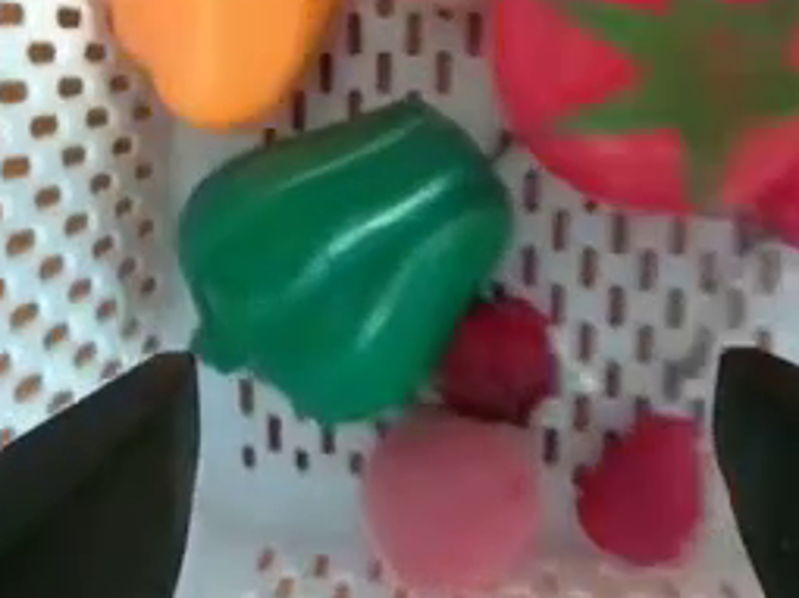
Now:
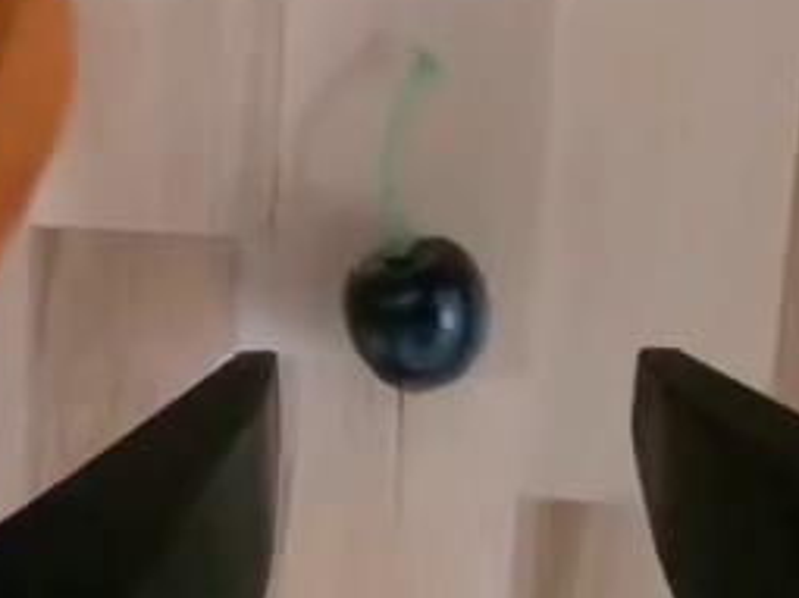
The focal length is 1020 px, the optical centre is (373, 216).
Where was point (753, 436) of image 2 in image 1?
on the gripper
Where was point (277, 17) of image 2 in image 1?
out of view
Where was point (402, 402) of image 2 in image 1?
out of view
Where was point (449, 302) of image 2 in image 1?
out of view
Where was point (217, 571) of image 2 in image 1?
on the gripper
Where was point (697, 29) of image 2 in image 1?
out of view
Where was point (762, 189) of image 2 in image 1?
out of view
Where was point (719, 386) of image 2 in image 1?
on the gripper
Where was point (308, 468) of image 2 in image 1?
out of view
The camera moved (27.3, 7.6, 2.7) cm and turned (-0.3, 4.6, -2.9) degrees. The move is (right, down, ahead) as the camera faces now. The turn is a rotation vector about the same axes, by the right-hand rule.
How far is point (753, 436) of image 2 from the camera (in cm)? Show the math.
Same point in image 1: it moves with the camera, so can't triangulate
Depth by eye ≈ 8.1 cm
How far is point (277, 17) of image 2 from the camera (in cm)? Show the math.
Same point in image 1: out of view, so can't triangulate
Depth by eye ≈ 17.8 cm
